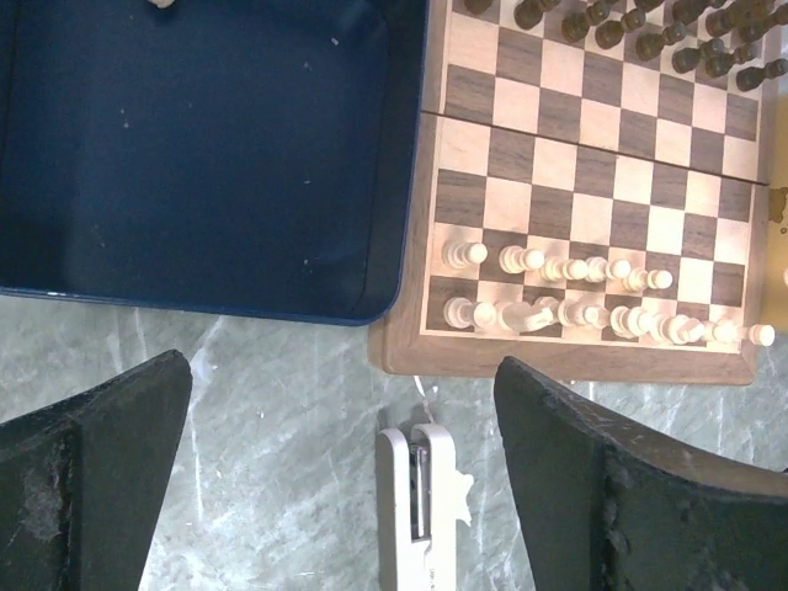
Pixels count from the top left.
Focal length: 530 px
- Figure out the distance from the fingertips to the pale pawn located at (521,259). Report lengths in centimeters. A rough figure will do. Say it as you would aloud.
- Eighteen centimetres
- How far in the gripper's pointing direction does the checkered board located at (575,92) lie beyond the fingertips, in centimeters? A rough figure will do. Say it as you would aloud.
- Twenty-two centimetres
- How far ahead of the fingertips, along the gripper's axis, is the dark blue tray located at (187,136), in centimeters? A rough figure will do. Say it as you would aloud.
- Sixteen centimetres
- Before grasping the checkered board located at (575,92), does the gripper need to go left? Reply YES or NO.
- NO
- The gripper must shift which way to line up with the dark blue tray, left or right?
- Left
